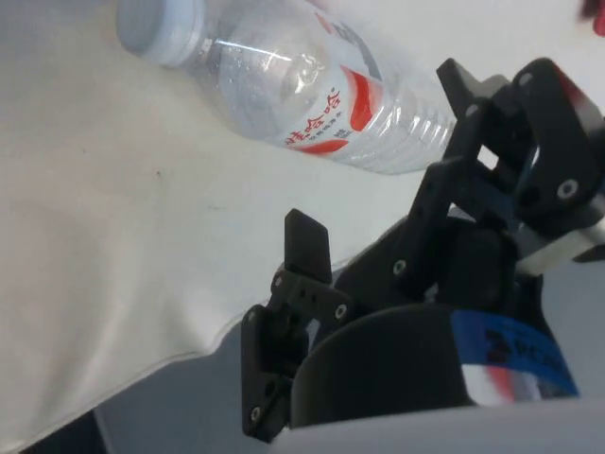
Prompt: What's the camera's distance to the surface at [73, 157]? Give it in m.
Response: 0.302 metres.

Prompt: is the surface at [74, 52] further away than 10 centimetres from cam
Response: Yes.

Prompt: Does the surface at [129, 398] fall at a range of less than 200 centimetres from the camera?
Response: Yes.

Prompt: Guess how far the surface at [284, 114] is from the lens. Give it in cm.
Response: 25.1 centimetres.

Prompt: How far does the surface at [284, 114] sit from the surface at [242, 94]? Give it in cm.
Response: 2.1 centimetres.

